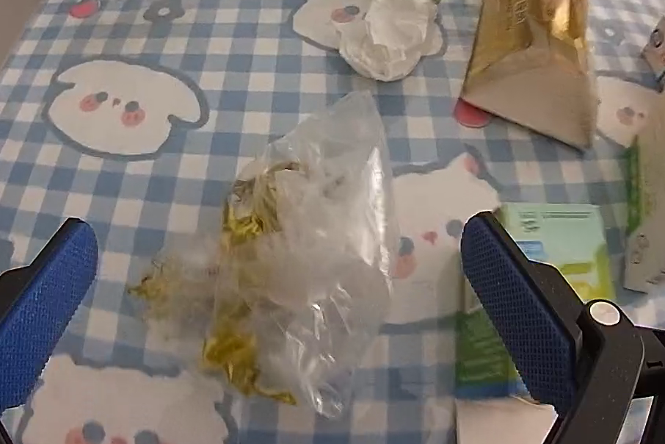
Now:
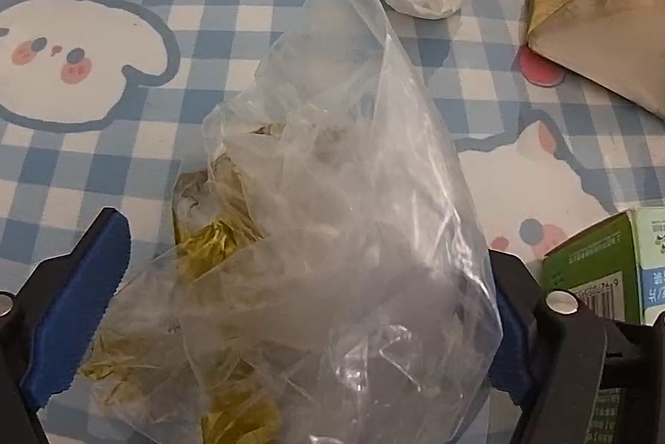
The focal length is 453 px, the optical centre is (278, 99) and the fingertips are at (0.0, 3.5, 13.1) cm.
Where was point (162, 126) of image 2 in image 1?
[198, 156]
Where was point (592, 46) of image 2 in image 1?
[512, 96]
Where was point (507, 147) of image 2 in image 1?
[440, 171]
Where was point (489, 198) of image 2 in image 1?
[423, 206]
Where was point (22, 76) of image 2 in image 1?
[89, 120]
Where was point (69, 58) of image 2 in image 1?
[126, 108]
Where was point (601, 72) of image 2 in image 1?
[520, 115]
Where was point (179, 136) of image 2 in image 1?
[210, 163]
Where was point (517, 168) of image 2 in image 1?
[446, 186]
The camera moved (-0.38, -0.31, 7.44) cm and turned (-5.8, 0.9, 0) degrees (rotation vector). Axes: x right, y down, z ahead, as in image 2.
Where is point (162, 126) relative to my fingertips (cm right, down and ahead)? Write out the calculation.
Match in image 1: (198, 156)
Lens distortion: small
With the camera's turn undone = (198, 156) rotated by (5.8, -0.9, 0) degrees = (191, 110)
Parallax in x = 191 - 162 = 29 px
Pixels from centre = 191 - 278 = -87 px
Depth = (focal length * move right - pixels from centre * move ahead) / parallax = (453 * (-0.38) - (-87) * 7.44) / 29 = (-172.14 - (-647.28)) / 29 = 475.14 / 29 = 16.4 cm
Right of the camera = (x - centre x) * depth / focal length = (162 - 278) * 16.4 / 453 = -4.2 cm
Down from the camera = (y - centre y) * depth / focal length = (126 - 99) * 16.4 / 453 = 1.0 cm
From the fingertips = (right, down, depth) - fingertips = (-4.2, 1.0, 16.4) - (0.0, 3.5, 13.1) = (-4.2, -2.5, 3.3) cm
Would closing now pinch that exact spot? no
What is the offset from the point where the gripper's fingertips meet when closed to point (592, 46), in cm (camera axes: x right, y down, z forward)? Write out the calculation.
Match in image 1: (512, 96)
Lens distortion: too large to triangulate
Depth by eye ≈ 14.4 cm
Right of the camera ≈ 12.2 cm
Down from the camera ≈ -2.1 cm
From the fingertips = (right, down, depth) - fingertips = (12.2, -2.1, 14.4) - (0.0, 3.5, 13.1) = (12.2, -5.6, 1.3) cm
Would closing now pinch that exact spot? no
